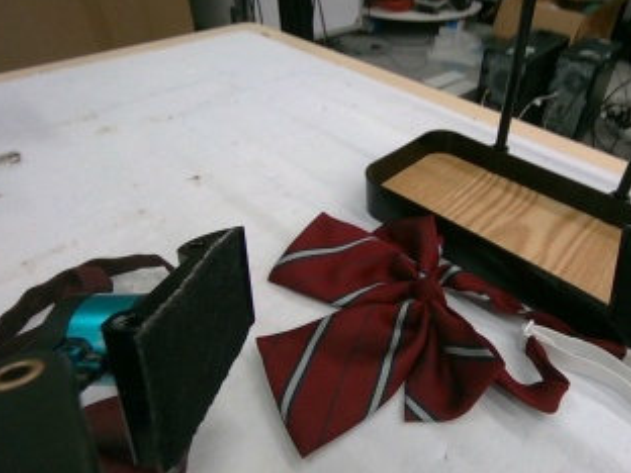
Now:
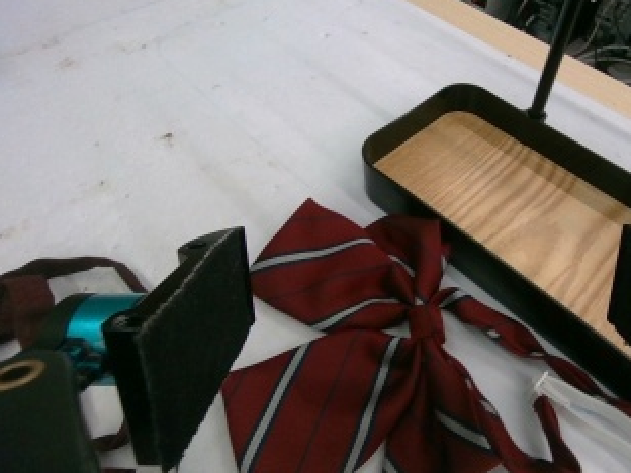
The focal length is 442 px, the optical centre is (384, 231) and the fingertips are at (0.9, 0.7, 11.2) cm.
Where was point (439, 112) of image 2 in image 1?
[423, 153]
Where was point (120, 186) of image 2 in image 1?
[157, 213]
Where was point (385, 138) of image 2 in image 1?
[382, 168]
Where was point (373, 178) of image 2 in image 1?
[376, 197]
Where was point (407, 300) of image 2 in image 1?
[412, 276]
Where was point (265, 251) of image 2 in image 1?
[289, 250]
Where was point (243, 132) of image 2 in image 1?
[260, 173]
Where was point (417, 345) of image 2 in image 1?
[425, 306]
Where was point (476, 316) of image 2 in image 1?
[470, 285]
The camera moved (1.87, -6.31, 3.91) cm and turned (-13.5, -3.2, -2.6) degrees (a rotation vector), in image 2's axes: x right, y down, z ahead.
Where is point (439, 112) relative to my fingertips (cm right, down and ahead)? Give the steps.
Match in image 1: (423, 153)
Lens distortion: small
Without the rotation = (423, 153) rotated by (13.5, 3.2, 2.6) degrees = (458, 40)
Disparity in y = 40 - 112 = -72 px
Pixels from centre = 40 - 231 = -191 px
Depth = (focal length × move down - pixels from centre × move ahead) / disparity = (442 × (-6.31) - (-191) × 3.91) / (-72) = (-2789.02 - (-746.81)) / (-72) = -2042.21 / (-72) = 28.4 cm
Right of the camera = (x - centre x) × depth / focal length = (439 - 384) × 28.4 / 442 = 3.5 cm
Down from the camera = (y - centre y) × depth / focal length = (112 - 231) × 28.4 / 442 = -7.6 cm
From the fingertips = (right, down, depth) - fingertips = (3.5, -7.6, 28.4) - (0.9, 0.7, 11.2) = (2.6, -8.3, 17.2) cm
Between the fingers? no
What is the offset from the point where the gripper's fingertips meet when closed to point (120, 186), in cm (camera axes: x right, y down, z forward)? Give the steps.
Match in image 1: (157, 213)
Lens distortion: small
Without the rotation = (157, 213) rotated by (13.5, 3.2, 2.6) degrees = (182, 98)
Disparity in y = 98 - 186 = -88 px
Pixels from centre = 98 - 231 = -133 px
Depth = (focal length × move down - pixels from centre × move ahead) / disparity = (442 × (-6.31) - (-133) × 3.91) / (-88) = (-2789.02 - (-520.03)) / (-88) = -2268.99 / (-88) = 25.8 cm
Right of the camera ≈ -15.6 cm
Down from the camera ≈ -2.6 cm
From the fingertips = (right, down, depth) - fingertips = (-15.6, -2.6, 25.8) - (0.9, 0.7, 11.2) = (-16.5, -3.3, 14.6) cm
Between the fingers? no
